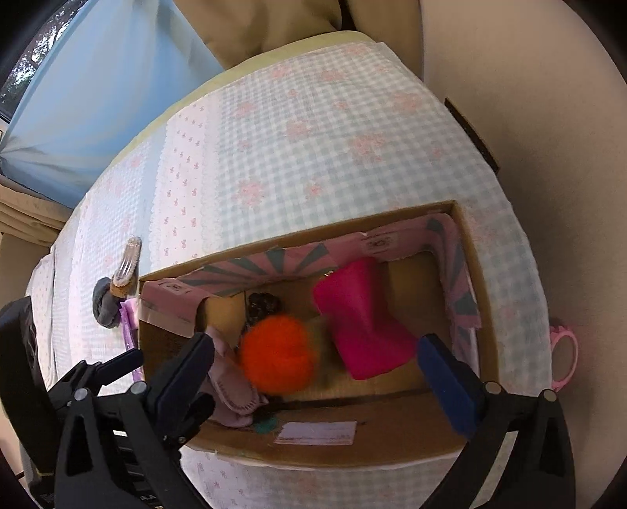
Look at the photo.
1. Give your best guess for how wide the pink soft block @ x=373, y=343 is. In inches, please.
Around 2.1 in, I'd say.
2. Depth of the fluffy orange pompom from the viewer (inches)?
7.4 in or so.
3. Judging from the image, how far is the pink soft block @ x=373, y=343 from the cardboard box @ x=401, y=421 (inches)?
My estimate is 2.9 in.
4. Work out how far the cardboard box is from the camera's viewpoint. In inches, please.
About 6.2 in.
